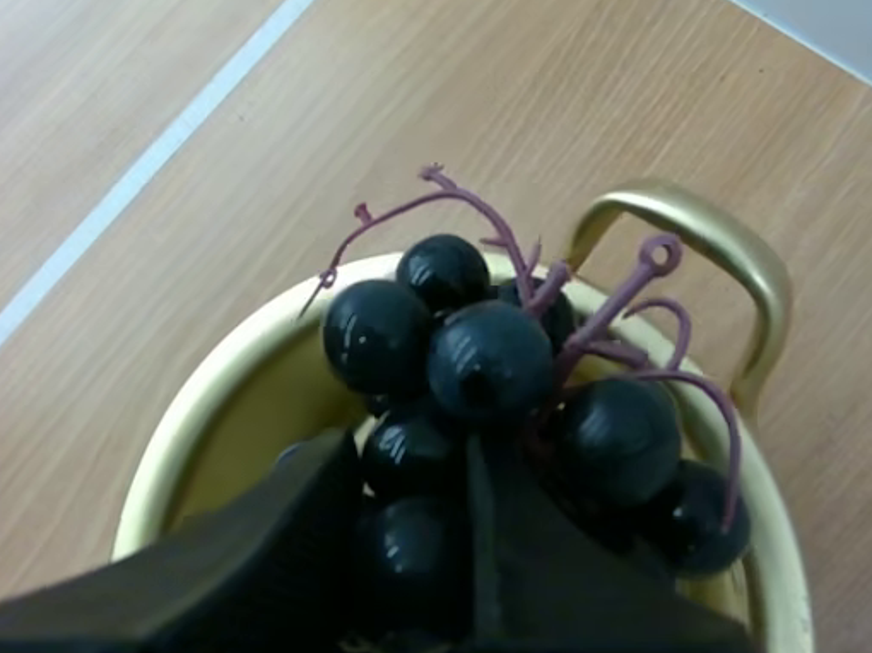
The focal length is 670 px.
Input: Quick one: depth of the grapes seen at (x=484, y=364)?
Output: Relative to the camera, the grapes seen at (x=484, y=364) sits at a depth of 108 mm.
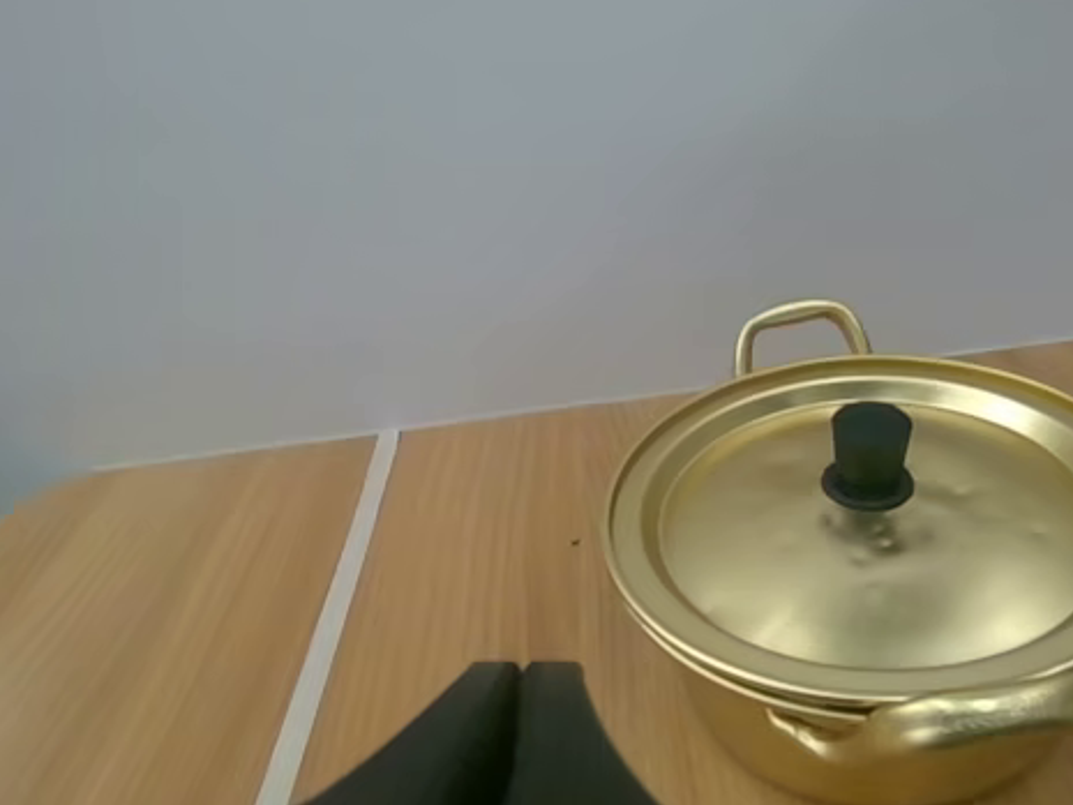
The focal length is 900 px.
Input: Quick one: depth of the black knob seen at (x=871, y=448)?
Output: Relative to the camera, the black knob seen at (x=871, y=448) sits at a depth of 260 mm.
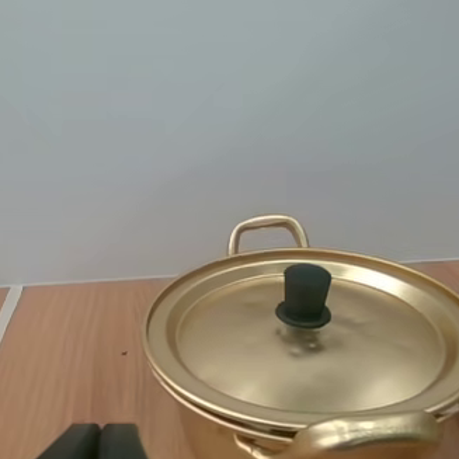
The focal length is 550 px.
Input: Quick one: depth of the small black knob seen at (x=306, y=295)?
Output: Relative to the camera, the small black knob seen at (x=306, y=295) sits at a depth of 266 mm.
